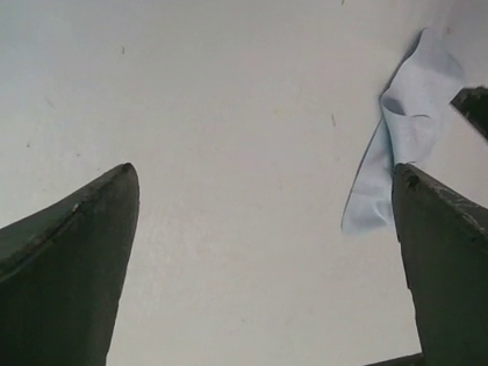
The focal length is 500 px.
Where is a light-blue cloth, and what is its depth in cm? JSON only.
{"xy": [425, 84], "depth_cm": 33.7}
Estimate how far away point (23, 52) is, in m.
0.182
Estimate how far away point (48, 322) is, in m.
0.088
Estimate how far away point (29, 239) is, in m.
0.088
